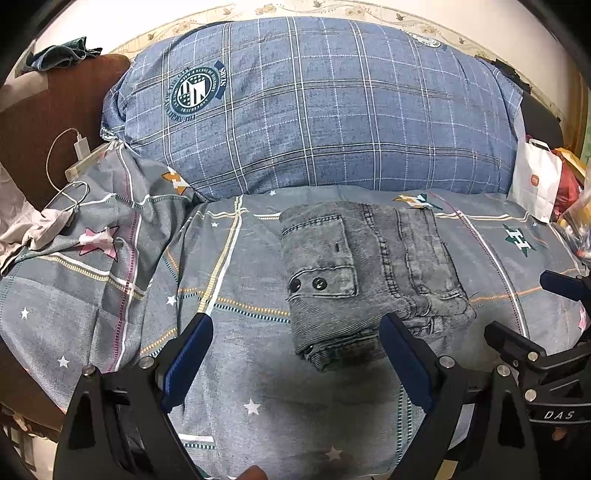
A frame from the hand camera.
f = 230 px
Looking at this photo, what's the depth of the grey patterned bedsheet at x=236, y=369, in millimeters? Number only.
210
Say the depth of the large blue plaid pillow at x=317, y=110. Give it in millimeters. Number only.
424
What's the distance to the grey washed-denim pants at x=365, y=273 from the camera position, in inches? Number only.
9
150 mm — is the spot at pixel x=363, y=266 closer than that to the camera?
No
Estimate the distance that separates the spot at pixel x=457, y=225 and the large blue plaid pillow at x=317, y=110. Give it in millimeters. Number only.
377
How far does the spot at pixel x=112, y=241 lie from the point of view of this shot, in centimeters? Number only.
26
